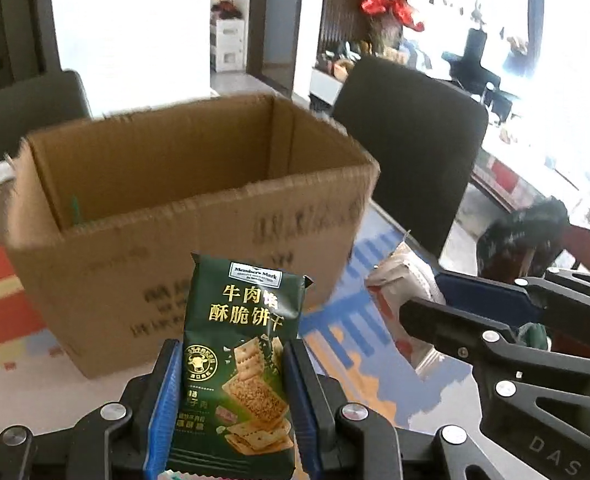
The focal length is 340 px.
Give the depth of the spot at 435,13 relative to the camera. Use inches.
100.5 in
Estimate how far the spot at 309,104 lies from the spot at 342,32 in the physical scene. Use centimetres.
67.3 cm
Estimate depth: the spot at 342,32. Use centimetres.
227.5 cm
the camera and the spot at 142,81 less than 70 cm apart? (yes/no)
no
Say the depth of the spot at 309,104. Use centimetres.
260.9 cm
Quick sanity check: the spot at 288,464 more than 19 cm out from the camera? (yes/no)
no
